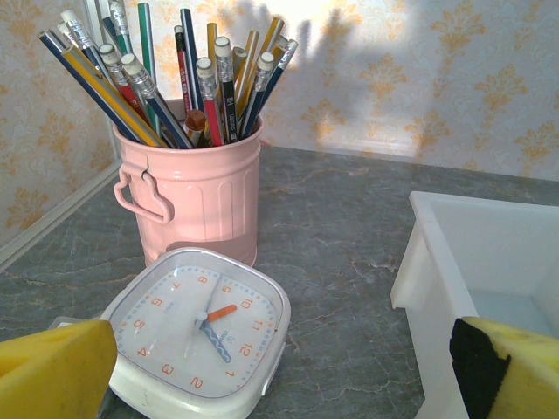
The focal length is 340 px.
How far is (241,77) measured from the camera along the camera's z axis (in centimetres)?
19.3

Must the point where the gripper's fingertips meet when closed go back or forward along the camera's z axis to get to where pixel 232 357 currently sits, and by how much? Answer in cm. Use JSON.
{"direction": "forward", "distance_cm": 8.3}

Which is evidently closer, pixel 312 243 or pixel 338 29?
pixel 312 243

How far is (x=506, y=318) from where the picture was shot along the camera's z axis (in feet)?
0.795

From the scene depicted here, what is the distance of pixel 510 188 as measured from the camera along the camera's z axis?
41.2cm

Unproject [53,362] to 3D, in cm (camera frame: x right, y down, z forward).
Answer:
(-4.7, 3.2, 7.2)

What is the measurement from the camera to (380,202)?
1.218 feet

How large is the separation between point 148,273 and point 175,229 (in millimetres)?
33

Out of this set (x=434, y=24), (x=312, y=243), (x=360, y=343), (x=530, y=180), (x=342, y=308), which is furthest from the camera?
(x=530, y=180)

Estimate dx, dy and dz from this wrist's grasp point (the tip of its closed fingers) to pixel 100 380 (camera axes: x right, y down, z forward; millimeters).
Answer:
(-47, 10, -5)

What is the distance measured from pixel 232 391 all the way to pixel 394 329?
12.6 cm

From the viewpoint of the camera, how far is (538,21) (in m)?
0.377

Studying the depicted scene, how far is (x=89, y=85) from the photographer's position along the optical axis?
0.159 meters

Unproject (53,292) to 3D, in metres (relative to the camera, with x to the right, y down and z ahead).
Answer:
(-0.160, 0.060, 0.245)

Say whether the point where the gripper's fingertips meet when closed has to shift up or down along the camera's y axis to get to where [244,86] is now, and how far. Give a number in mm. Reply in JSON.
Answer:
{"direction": "up", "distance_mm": 103}

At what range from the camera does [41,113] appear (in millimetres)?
371

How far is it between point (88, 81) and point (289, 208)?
0.227 metres

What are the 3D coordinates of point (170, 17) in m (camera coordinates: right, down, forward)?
(-0.134, -0.247, 0.438)

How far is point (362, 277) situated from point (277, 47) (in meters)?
0.182

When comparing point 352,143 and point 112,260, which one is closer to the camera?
point 112,260

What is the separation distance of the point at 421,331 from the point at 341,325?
52 millimetres

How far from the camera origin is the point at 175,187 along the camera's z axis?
202mm

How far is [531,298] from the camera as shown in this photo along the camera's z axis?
0.257m

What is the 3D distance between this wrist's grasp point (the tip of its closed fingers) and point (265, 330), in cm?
10.3

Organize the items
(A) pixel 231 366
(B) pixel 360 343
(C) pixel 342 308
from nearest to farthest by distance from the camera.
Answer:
(A) pixel 231 366 → (B) pixel 360 343 → (C) pixel 342 308

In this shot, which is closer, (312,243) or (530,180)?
(312,243)

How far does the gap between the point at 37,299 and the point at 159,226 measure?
0.107 meters
